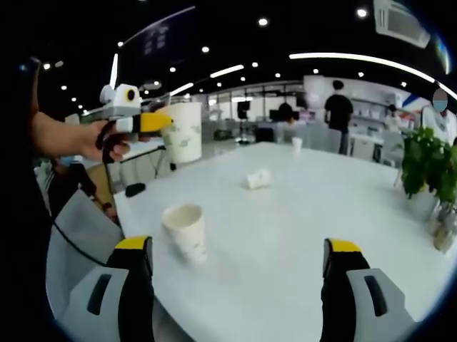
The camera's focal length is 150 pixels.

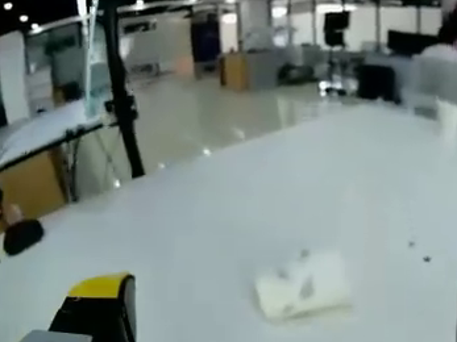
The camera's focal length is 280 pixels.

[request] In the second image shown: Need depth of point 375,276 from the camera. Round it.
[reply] 27 cm
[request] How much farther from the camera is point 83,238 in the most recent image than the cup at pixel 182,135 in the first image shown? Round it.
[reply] 22 cm
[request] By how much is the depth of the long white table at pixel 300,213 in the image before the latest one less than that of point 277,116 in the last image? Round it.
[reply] 334 cm
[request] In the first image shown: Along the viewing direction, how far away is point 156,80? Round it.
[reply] 402 cm
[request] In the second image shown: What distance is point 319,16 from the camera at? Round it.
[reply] 482 cm
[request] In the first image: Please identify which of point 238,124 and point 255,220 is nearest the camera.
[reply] point 255,220
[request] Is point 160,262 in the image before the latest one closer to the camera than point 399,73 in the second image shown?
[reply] yes
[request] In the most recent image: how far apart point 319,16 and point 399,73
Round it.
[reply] 238 cm
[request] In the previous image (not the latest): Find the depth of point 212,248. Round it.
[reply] 28 cm
